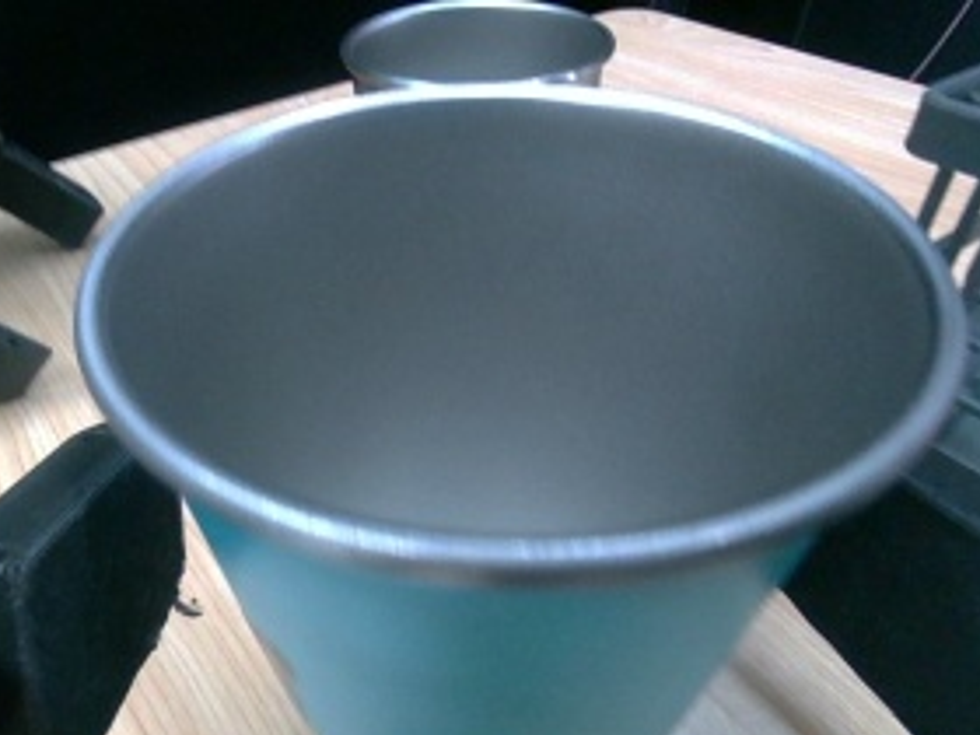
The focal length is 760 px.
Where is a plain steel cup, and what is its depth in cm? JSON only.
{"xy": [477, 43], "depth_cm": 25.0}
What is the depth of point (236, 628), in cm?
17.7
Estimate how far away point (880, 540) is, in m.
0.08
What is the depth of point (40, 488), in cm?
7.1
